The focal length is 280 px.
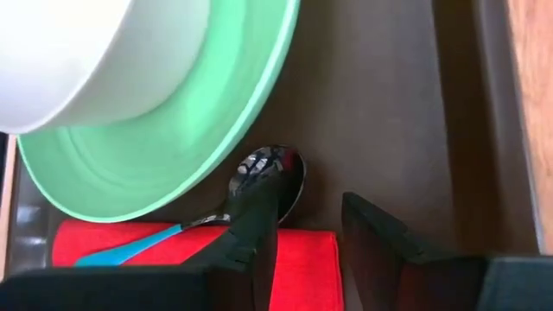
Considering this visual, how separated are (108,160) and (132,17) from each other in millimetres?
134

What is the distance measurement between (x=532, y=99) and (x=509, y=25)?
1.30 inches

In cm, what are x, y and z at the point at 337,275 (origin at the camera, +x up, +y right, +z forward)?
(-5.5, 2.6, 12.9)

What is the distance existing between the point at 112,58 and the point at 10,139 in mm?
271

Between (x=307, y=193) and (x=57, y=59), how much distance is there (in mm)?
205

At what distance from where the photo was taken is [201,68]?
182 millimetres

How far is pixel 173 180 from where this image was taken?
0.177 meters

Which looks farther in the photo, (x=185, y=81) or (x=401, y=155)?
(x=185, y=81)

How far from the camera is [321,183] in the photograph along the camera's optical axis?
5.65 inches

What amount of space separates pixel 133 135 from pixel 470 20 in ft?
0.701

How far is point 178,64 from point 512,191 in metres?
0.173

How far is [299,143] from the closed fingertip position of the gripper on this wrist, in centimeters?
4.9

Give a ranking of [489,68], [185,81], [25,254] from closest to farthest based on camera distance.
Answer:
[489,68] < [185,81] < [25,254]

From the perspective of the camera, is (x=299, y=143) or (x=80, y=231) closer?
(x=299, y=143)

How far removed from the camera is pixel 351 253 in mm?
89

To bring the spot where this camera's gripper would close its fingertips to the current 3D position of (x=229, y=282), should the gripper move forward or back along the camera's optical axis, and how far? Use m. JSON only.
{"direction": "back", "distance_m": 0.066}

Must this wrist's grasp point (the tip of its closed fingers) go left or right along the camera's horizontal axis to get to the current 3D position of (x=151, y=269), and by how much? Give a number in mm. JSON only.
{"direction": "left", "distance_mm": 27}

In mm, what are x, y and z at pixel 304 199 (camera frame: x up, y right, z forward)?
(-23, 12, 147)

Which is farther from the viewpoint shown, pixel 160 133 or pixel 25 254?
pixel 25 254

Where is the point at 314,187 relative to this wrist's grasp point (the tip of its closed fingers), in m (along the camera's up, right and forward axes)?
(0.002, 0.007, 0.036)

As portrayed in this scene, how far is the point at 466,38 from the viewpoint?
121mm

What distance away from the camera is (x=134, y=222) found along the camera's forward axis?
19.6 cm

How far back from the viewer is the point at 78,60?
8.12 inches

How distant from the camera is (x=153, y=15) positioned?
0.414 feet

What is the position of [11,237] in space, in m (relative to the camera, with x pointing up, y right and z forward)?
(-0.073, -0.243, 0.251)

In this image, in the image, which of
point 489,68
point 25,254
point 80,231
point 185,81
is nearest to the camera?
point 489,68

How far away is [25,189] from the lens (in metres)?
0.254
